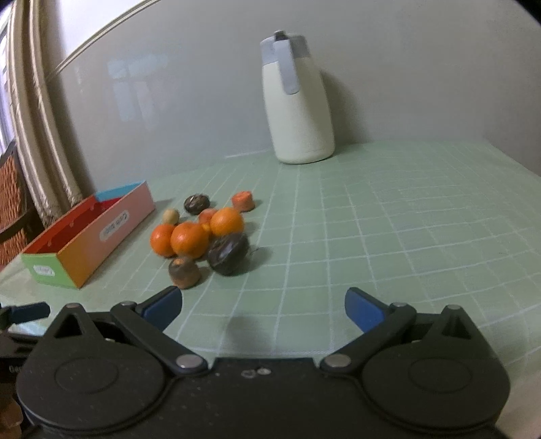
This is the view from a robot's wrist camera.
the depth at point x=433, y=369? 1.8 in
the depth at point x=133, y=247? 13.3 in
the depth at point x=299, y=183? 15.8 in
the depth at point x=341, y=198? 12.8 in
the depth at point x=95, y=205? 18.5 in
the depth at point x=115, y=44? 19.8 in
